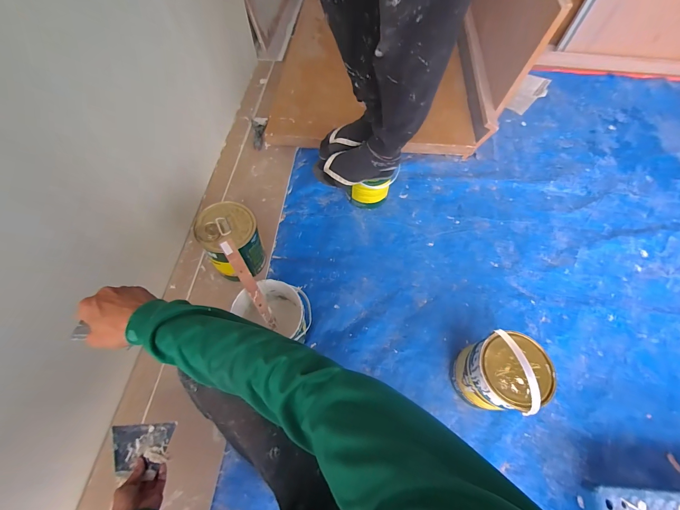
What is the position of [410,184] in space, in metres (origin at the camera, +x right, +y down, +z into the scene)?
(0.272, -0.272, 1.153)

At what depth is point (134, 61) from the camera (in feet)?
2.500

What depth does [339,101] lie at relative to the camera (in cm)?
122.2

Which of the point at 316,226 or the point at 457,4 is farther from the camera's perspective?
the point at 316,226

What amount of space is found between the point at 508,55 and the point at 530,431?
1250 mm

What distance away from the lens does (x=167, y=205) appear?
924 millimetres

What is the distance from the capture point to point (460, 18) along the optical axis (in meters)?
0.529

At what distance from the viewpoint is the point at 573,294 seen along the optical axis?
94.6 cm

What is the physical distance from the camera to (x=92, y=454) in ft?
2.420

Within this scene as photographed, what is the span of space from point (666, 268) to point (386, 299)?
3.085 feet

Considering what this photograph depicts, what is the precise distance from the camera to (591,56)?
56.98 inches

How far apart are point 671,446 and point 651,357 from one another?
22.9cm

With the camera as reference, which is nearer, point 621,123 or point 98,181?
point 98,181

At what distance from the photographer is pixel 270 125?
45.79 inches

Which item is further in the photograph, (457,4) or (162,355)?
(457,4)

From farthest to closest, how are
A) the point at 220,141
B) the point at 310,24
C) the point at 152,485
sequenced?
the point at 310,24 > the point at 220,141 > the point at 152,485

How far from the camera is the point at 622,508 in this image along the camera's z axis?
1.864 feet

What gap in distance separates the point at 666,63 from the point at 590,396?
1.685m

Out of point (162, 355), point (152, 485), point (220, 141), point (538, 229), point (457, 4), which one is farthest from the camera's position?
point (220, 141)

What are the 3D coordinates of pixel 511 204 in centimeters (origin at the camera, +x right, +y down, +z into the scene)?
(64.3, -19.1, 112.1)

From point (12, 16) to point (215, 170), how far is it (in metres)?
0.758

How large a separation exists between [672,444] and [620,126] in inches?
49.08

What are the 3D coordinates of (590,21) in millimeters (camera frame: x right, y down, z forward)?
(1110, -1036, 1324)
